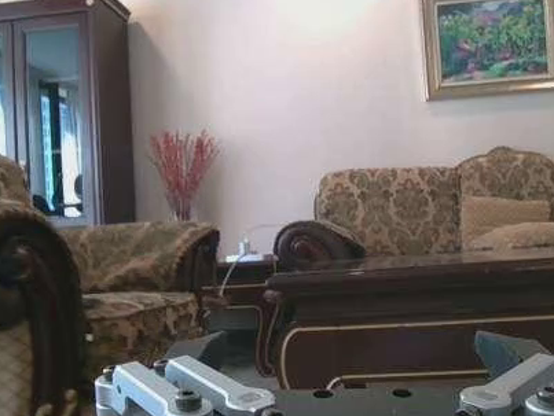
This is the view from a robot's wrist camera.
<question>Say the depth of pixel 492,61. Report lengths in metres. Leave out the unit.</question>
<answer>3.066</answer>
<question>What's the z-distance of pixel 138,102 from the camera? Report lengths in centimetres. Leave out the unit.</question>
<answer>347.5</answer>
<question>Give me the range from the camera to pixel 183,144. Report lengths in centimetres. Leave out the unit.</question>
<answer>329.7</answer>
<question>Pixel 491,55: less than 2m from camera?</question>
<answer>No</answer>
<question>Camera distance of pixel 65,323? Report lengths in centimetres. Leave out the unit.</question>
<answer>107.0</answer>
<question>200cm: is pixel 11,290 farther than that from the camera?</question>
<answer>No</answer>
